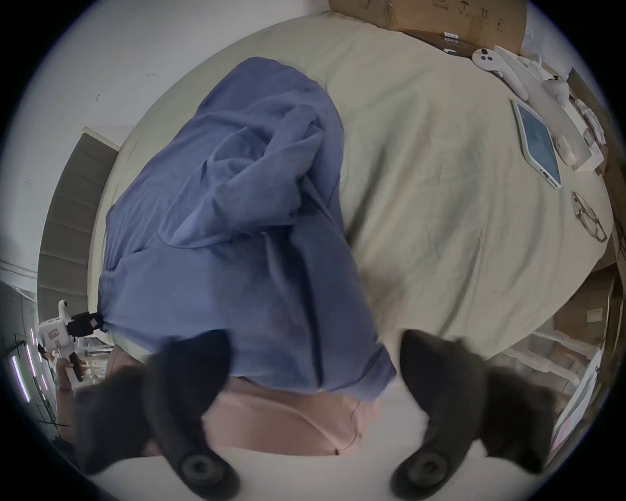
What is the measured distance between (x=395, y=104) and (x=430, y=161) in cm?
8.6

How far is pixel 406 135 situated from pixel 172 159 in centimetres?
32.1

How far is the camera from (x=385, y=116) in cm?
14.7

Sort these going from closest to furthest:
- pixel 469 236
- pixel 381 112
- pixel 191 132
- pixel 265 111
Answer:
pixel 469 236, pixel 381 112, pixel 265 111, pixel 191 132

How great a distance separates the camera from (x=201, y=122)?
0.677 ft

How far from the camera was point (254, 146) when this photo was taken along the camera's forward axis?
7.07 inches

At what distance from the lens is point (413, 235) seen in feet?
0.409

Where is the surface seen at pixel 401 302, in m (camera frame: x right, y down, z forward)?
(0.067, 0.039, 0.125)

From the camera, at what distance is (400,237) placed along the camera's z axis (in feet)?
0.419

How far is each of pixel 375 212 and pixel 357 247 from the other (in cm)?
3.0

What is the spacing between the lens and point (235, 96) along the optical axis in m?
0.193

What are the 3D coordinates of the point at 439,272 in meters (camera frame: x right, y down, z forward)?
(0.096, 0.017, 0.119)

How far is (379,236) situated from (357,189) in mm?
43

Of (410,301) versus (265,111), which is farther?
(265,111)

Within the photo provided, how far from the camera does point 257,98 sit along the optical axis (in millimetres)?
184

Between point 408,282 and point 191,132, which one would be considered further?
point 191,132

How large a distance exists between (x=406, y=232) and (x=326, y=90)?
20.0cm

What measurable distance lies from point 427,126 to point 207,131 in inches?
11.02

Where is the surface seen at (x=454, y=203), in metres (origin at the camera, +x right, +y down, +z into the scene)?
(0.113, -0.038, 0.117)

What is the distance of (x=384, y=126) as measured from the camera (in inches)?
5.71

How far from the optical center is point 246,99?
7.40 inches

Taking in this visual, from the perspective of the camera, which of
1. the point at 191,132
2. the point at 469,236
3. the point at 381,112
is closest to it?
the point at 469,236

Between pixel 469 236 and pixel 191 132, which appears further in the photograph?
pixel 191 132
